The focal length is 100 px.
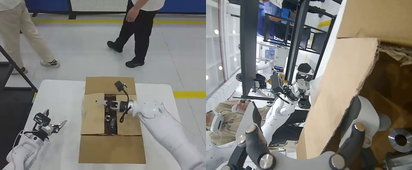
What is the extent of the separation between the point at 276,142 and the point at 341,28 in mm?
960

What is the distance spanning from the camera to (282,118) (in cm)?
49.9

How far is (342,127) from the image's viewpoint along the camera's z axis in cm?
9.4

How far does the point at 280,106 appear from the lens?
1.506ft

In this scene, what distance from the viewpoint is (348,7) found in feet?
0.49

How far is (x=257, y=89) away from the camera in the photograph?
1.51 meters

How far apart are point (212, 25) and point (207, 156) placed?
6443 millimetres

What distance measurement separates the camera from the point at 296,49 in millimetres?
652

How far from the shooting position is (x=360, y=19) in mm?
125

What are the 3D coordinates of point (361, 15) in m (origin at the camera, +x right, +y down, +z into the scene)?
(0.067, -0.088, 0.124)

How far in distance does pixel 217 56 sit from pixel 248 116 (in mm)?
6764

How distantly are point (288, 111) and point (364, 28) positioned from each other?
0.44 m

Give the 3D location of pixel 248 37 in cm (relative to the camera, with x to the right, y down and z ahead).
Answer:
(-38.8, -30.1, 60.9)

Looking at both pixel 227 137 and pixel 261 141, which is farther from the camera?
pixel 227 137

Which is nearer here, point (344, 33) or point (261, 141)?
point (261, 141)

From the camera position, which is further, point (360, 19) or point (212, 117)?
point (212, 117)

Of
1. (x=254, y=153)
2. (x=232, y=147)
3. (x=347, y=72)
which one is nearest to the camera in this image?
(x=254, y=153)

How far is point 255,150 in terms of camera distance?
0.196ft

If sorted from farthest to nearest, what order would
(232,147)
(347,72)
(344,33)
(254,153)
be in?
(232,147), (344,33), (347,72), (254,153)

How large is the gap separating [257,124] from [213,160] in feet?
1.87

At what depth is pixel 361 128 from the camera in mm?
70

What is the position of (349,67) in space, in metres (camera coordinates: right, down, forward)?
(0.049, -0.020, 0.120)

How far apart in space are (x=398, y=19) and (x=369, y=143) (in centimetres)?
11.2
